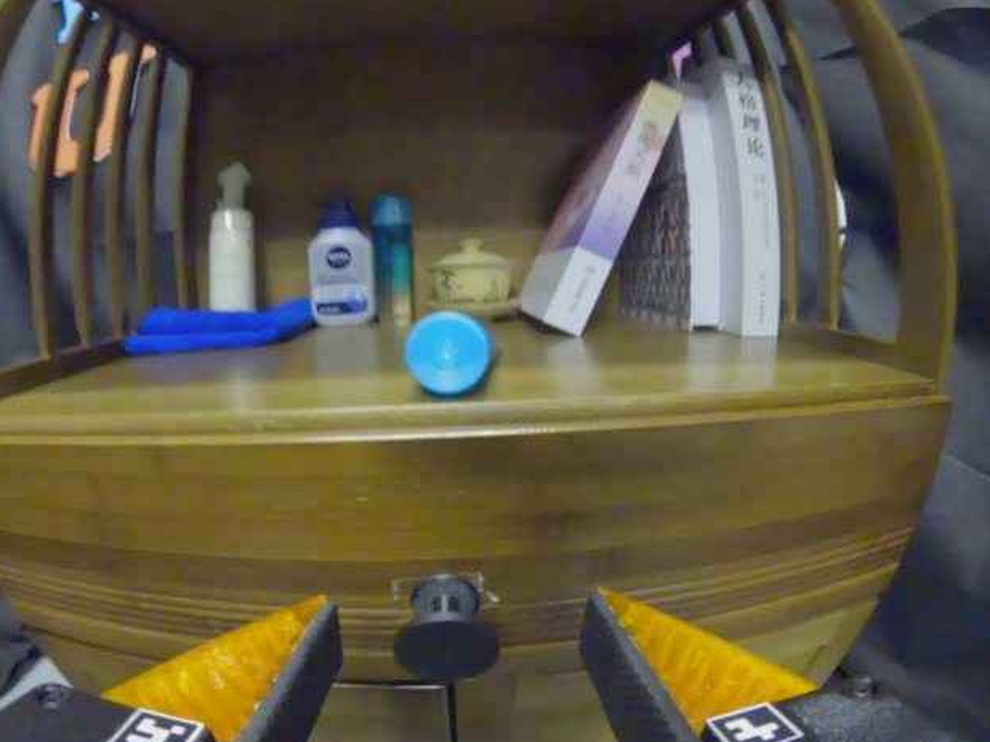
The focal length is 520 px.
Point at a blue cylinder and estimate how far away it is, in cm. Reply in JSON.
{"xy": [449, 351], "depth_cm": 18.9}
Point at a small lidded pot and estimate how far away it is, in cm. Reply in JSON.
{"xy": [473, 274], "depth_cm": 42.5}
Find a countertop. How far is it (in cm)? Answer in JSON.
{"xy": [702, 382], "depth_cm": 20.6}
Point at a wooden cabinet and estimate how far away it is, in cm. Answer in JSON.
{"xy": [446, 507], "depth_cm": 18.2}
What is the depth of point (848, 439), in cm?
18.2
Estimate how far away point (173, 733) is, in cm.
6.1
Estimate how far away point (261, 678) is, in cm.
9.6
